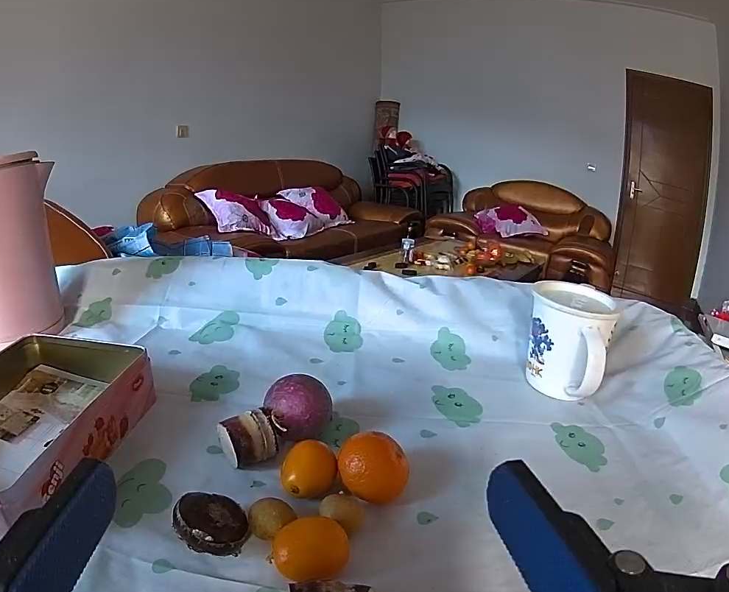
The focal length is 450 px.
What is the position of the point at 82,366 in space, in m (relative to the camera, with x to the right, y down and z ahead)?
(-0.266, 0.064, 0.364)

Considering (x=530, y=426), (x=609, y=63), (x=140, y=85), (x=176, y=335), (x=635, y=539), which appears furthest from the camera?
(x=609, y=63)

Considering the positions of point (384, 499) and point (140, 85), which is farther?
point (140, 85)

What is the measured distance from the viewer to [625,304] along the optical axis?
546mm

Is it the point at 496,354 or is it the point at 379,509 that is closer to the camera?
the point at 379,509

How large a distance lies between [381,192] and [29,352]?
4.136 meters

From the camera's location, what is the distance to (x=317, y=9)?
3.612 metres

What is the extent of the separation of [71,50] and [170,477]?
283.6cm

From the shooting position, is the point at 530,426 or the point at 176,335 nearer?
the point at 530,426

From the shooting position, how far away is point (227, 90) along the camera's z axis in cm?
305.1

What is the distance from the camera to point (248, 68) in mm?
3164

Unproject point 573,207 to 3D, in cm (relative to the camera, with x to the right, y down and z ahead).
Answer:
(180.7, -77.4, 353.8)

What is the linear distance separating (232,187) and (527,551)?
3.097 meters

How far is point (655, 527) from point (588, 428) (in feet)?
0.425

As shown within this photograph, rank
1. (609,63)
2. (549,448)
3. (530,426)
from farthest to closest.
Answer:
1. (609,63)
2. (530,426)
3. (549,448)

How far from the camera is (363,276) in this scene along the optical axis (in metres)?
0.556

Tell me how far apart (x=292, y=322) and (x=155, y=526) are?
321 millimetres

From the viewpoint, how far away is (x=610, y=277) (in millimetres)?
3090

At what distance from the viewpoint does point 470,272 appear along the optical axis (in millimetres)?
2046

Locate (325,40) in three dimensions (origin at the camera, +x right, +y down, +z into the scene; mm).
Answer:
(-292, -2436, 3796)

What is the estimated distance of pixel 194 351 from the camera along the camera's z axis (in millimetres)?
455

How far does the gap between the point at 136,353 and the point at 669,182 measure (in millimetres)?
4400

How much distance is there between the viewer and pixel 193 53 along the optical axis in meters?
2.723
